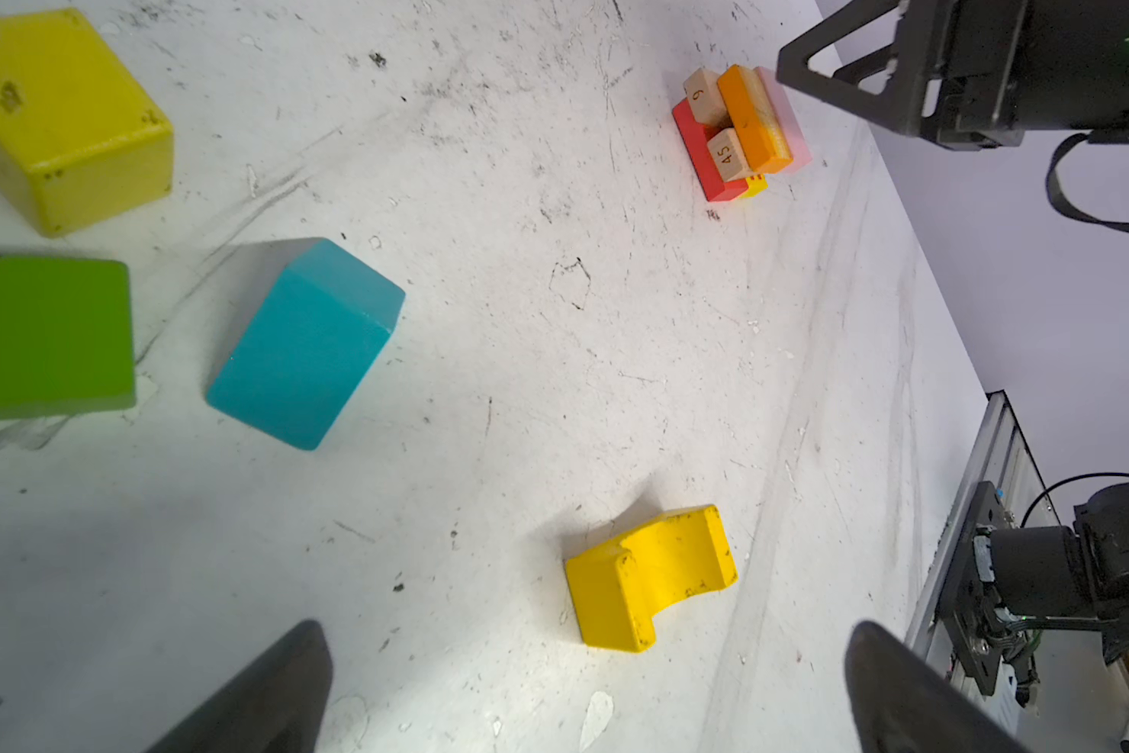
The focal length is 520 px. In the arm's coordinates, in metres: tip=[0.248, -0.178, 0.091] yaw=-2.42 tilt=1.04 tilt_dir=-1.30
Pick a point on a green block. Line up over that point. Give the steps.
Green block: pixel (29, 336)
Spot straight below the gripper: (426, 640)
Gap right in the image ≈ -0.099 m
Gap up in the image ≈ 0.055 m
Image right, in the arm's axes = (cos(yaw), sin(yaw)) = (cos(-2.42), sin(-2.42)) = (-0.751, -0.661)
Image up, in the arm's axes = (-sin(yaw), cos(yaw)) = (0.661, -0.751)
Move = gap right * image right + gap up * image up = -0.099 * (-0.751, -0.661) + 0.055 * (0.661, -0.751) = (0.111, 0.024) m
Target = tip + move = (0.248, -0.178) + (0.111, 0.024) = (0.359, -0.154) m
Distance to move = sqrt(0.111^2 + 0.024^2) = 0.114 m
Lined up already (within 0.02 m)? 0.114 >= 0.02, so no
